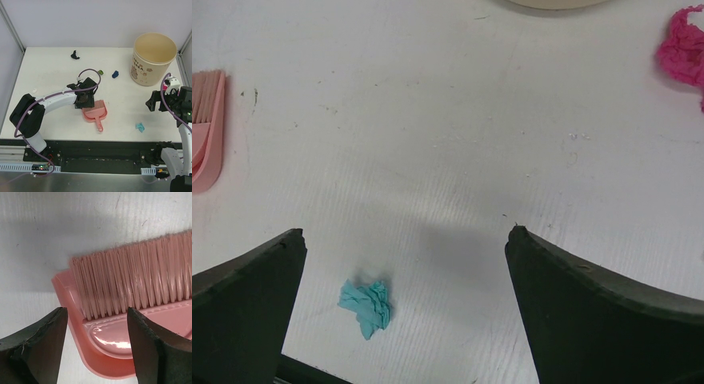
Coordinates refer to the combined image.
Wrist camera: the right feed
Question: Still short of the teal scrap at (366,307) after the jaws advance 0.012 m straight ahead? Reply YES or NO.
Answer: YES

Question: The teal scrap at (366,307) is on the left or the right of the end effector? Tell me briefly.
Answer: Left, that's it.

